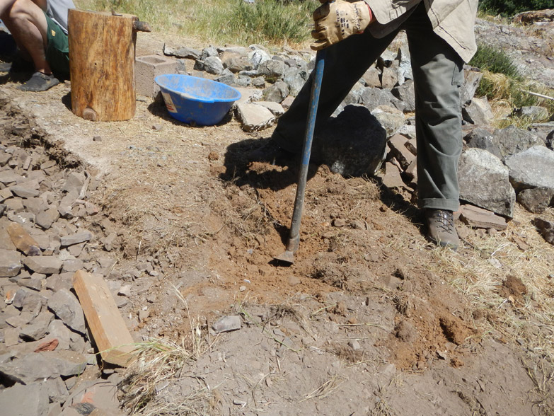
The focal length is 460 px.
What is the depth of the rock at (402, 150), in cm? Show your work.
Edge pixels: (390, 136), (410, 163)
Actual size ≈ 26.1 cm
Apparent size = √((410 - 390)² + (163 - 136)²) = 34 px
Distance = focal length × actual size / apparent size = 460 × 26.1 / 34 = 353.1 cm
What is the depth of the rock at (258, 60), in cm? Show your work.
Edge pixels: (249, 63), (266, 51)
Actual size ≈ 25.7 cm
Apparent size = √((266 - 249)² + (63 - 51)²) = 21 px
Distance = focal length × actual size / apparent size = 460 × 25.7 / 21 = 563.0 cm
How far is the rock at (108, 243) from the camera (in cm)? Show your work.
Edge pixels: (102, 246), (118, 238)
Actual size ≈ 10.9 cm
Apparent size = √((118 - 102)² + (246 - 238)²) = 18 px
Distance = focal length × actual size / apparent size = 460 × 10.9 / 18 = 278.6 cm
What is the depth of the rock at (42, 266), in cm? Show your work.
Edge pixels: (23, 264), (62, 264)
Actual size ≈ 21.4 cm
Apparent size = 62 - 23 = 39 px
Distance = focal length × actual size / apparent size = 460 × 21.4 / 39 = 252.4 cm
